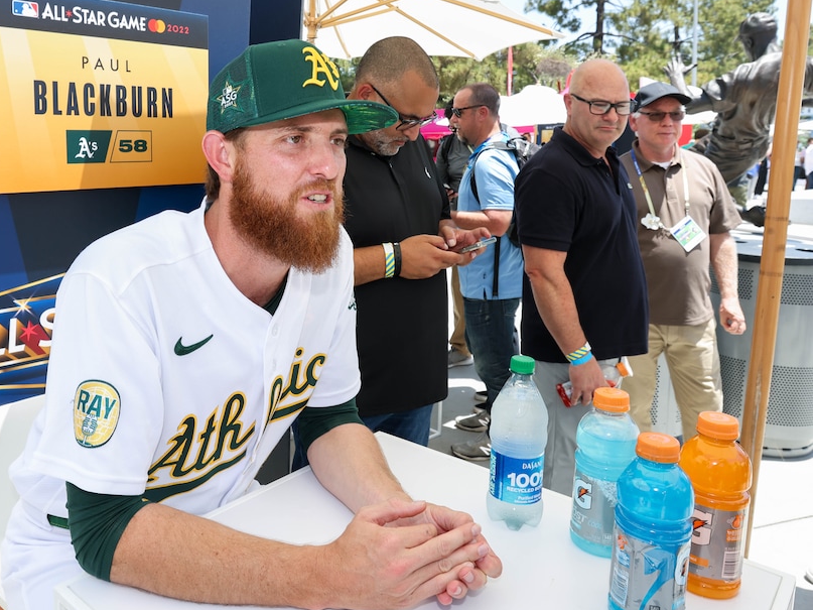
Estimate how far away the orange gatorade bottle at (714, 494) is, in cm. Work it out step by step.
Edges: (711, 412), (723, 599)
Actual size ≈ 31.1 cm
Apparent size = √((723 − 711)² + (599 − 412)²) = 187 px
Focal length ≈ 710 px
Depth = focal length × actual size / apparent size = 710 × 31.1 / 187 = 118.1 cm
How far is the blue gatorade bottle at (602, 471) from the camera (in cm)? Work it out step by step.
Edges: (614, 388), (590, 554)
Actual size ≈ 31.9 cm
Apparent size = √((614 − 590)² + (554 − 388)²) = 168 px
Depth = focal length × actual size / apparent size = 710 × 31.9 / 168 = 134.8 cm
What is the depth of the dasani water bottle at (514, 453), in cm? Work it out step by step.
Edges: (524, 355), (514, 530)
Actual size ≈ 36.3 cm
Apparent size = √((524 − 514)² + (530 − 355)²) = 175 px
Depth = focal length × actual size / apparent size = 710 × 36.3 / 175 = 147.3 cm
